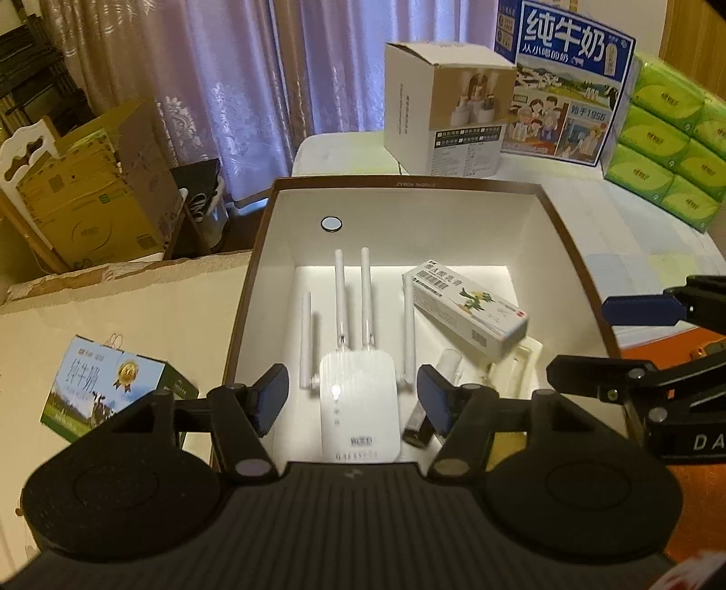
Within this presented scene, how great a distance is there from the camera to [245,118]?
50.55 inches

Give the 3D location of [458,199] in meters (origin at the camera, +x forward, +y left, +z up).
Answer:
(0.289, -0.094, 0.080)

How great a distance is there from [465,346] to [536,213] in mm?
144

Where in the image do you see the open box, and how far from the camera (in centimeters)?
(254, 290), 22.0 centimeters

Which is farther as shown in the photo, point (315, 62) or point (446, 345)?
point (315, 62)

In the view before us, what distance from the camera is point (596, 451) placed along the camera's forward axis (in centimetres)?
5.4

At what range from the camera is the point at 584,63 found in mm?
347

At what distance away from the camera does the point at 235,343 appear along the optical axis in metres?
0.189

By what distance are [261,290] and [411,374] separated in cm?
14.8

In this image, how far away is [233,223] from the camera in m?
1.524

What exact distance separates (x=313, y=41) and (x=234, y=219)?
897 millimetres

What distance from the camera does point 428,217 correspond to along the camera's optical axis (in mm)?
309

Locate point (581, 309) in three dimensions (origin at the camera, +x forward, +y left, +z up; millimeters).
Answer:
(214, -171, -17)

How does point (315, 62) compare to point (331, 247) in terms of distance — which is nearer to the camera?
point (331, 247)

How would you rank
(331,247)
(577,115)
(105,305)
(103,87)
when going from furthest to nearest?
(103,87)
(105,305)
(577,115)
(331,247)

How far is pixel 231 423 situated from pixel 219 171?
156.9 cm

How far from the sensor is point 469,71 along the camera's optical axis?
0.320 m

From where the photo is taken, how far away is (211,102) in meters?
1.189

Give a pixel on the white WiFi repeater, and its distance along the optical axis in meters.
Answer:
(356,403), 0.234 meters
